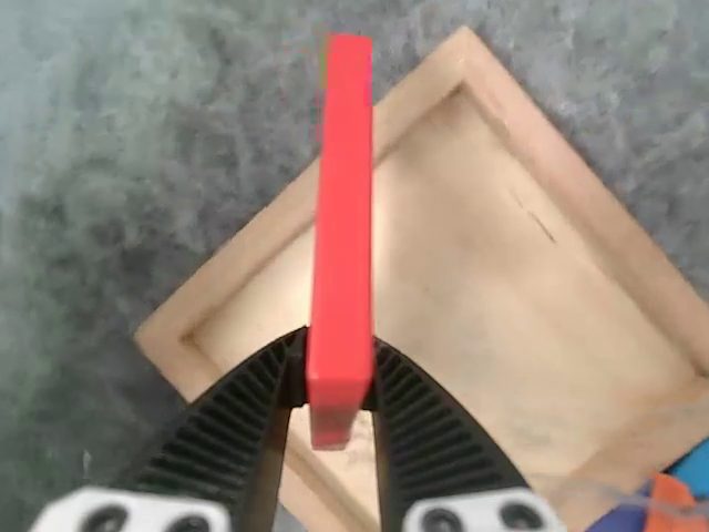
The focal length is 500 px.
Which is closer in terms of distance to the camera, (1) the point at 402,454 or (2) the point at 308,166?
(1) the point at 402,454

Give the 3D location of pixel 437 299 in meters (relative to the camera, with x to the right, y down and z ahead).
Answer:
(0.020, 0.010, 0.142)

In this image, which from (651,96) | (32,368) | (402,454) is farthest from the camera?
(32,368)

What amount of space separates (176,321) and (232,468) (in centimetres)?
7.2

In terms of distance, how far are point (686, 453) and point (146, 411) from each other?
0.15 meters

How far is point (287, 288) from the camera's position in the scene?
0.15m

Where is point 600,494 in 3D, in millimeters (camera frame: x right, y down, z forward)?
(64, 62, 135)

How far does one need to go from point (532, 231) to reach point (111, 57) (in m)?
0.13

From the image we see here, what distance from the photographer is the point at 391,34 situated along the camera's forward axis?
0.14m

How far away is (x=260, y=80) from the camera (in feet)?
0.46

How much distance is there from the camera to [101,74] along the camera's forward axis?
14.4 cm

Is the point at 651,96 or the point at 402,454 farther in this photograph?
the point at 651,96

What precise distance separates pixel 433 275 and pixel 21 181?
12.5cm

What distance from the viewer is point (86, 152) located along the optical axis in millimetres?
147

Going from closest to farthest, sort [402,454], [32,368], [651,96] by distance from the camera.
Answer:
1. [402,454]
2. [651,96]
3. [32,368]

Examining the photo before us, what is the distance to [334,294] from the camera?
0.296ft

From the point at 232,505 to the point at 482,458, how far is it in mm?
42

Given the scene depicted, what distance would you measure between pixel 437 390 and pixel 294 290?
0.199ft

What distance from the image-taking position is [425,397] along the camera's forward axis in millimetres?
100

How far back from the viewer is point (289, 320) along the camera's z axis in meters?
0.15

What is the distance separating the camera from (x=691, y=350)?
0.431 feet

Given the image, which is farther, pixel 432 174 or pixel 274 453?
pixel 432 174

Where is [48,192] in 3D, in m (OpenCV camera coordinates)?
(-0.094, -0.022, 0.149)
